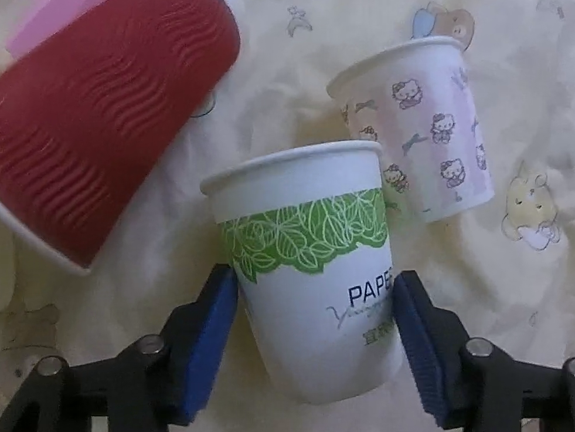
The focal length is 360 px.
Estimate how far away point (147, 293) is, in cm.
14.1
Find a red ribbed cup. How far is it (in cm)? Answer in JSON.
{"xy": [63, 138], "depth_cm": 9.3}
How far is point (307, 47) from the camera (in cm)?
19.1
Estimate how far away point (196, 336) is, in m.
0.082
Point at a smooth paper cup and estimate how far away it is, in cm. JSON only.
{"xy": [300, 218], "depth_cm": 10.1}
